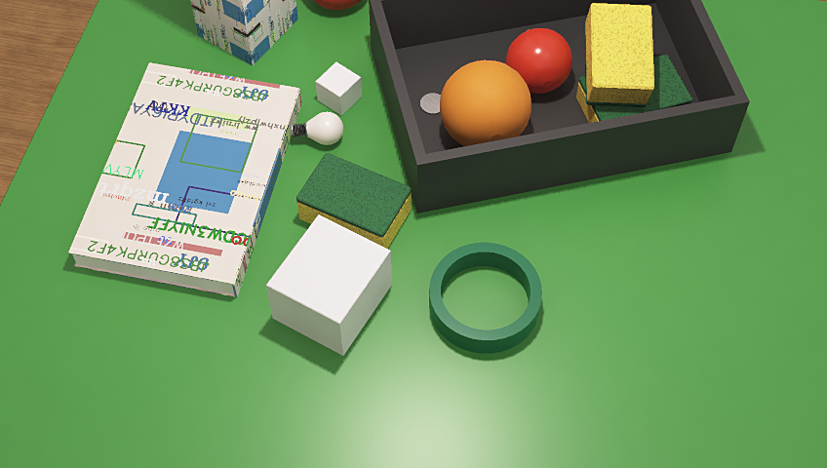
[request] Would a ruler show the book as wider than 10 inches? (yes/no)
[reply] No
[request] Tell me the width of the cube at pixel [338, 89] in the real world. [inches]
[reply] About 1.5 inches
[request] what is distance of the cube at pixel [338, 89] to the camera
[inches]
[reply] About 45.6 inches
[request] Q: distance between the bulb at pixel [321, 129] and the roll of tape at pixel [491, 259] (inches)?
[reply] About 7.9 inches
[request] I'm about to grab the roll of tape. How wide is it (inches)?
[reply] About 3.7 inches
